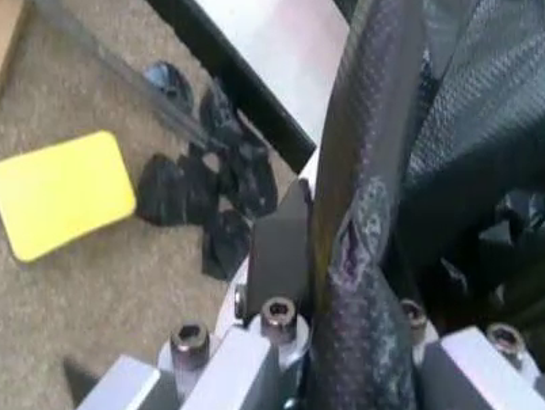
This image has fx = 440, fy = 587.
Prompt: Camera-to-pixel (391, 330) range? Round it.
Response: 0.09 m

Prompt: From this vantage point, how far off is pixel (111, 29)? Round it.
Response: 0.48 m

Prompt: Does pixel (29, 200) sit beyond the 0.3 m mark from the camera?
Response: yes

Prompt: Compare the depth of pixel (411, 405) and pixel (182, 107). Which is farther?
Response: pixel (182, 107)

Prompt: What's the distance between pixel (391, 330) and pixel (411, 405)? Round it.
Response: 0.01 m

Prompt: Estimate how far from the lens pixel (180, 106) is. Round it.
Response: 0.51 m

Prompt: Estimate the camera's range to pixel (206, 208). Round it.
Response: 0.51 m

